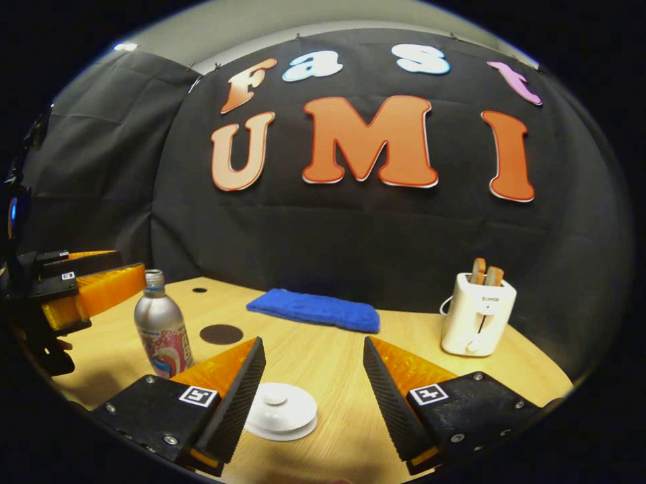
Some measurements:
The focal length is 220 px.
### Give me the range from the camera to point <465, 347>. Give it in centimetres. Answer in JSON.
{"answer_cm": 30.0}

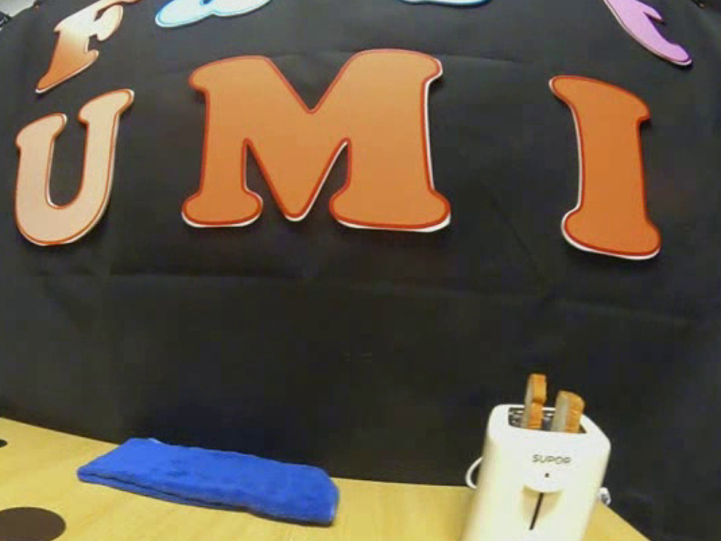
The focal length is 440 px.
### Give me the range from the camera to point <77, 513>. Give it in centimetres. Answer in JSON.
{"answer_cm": 34.8}

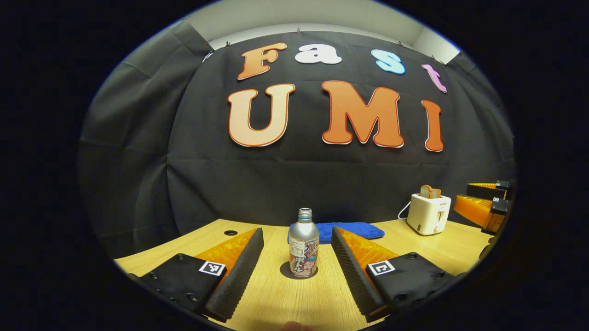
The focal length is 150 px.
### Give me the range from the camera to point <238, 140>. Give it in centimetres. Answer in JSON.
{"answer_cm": 62.8}

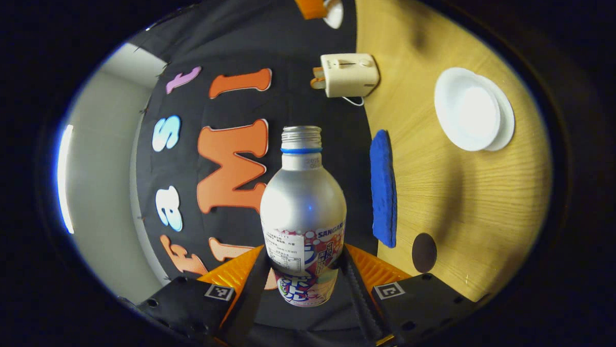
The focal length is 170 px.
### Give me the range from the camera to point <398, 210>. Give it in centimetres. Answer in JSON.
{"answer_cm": 38.5}

